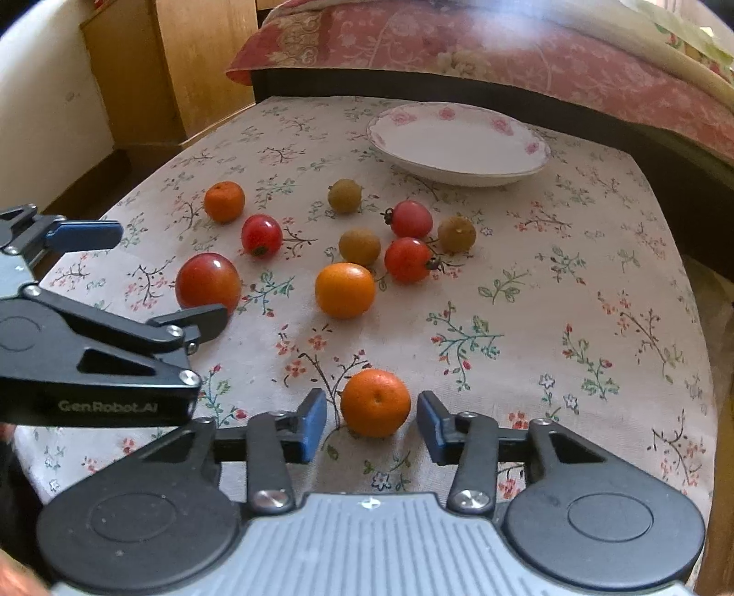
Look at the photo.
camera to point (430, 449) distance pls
Maybe 4.1 inches.
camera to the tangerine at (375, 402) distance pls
Maybe 5.7 inches.
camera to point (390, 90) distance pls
Maybe 16.2 inches.
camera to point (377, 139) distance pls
Maybe 11.6 inches.
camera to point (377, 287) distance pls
Maybe 8.5 inches.
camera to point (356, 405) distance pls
Maybe 5.8 inches.
